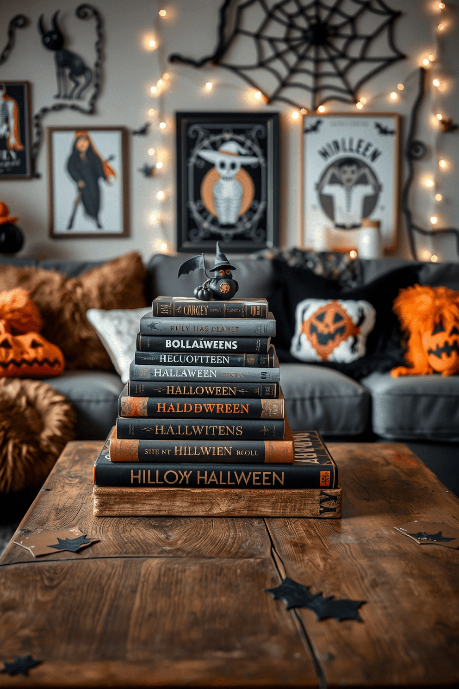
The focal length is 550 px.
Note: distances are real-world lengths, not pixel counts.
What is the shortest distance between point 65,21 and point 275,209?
143 cm

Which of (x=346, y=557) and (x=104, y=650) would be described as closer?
(x=104, y=650)

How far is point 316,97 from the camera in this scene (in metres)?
2.91

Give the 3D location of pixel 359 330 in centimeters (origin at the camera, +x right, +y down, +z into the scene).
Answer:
(51, -6, 215)

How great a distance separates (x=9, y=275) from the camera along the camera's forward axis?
6.90 feet

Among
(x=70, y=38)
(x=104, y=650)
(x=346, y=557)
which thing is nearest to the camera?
(x=104, y=650)

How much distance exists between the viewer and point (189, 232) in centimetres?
296

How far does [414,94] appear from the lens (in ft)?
9.60

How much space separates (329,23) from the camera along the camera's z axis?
2.85 metres

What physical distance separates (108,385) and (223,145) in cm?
167

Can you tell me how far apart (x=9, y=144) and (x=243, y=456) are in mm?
2681

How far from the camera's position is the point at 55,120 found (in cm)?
288

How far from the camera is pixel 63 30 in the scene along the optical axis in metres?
2.81

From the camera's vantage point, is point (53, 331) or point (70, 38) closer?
point (53, 331)

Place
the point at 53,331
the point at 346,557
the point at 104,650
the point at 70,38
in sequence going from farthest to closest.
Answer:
1. the point at 70,38
2. the point at 53,331
3. the point at 346,557
4. the point at 104,650

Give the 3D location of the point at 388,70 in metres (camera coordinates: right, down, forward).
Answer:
(0.84, -1.44, 2.90)

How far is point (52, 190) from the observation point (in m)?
2.91

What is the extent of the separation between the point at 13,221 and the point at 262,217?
4.13 feet

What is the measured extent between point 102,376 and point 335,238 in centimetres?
160

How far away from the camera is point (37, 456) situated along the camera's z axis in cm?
150

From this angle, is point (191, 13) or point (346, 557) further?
point (191, 13)

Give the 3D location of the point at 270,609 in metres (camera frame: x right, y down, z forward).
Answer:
(0.04, 0.27, 0.57)

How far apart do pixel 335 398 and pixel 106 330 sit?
84 cm
